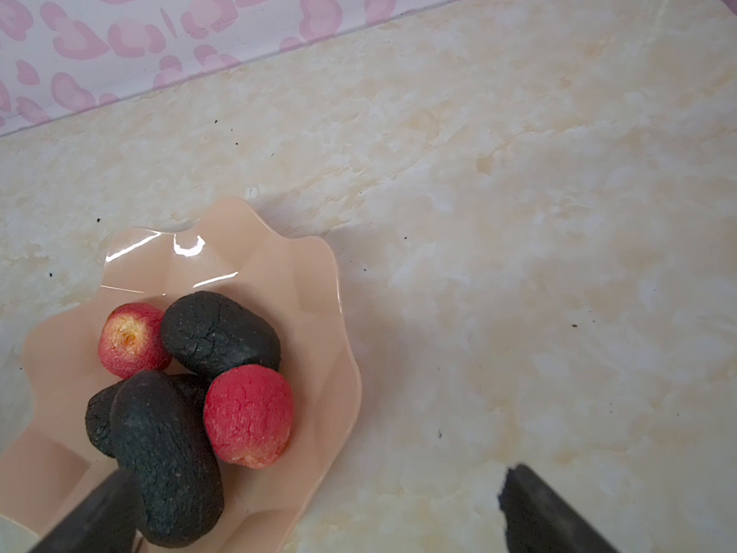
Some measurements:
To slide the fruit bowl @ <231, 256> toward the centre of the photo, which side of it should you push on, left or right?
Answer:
Left.
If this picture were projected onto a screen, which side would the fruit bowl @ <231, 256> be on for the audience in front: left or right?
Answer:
Left.
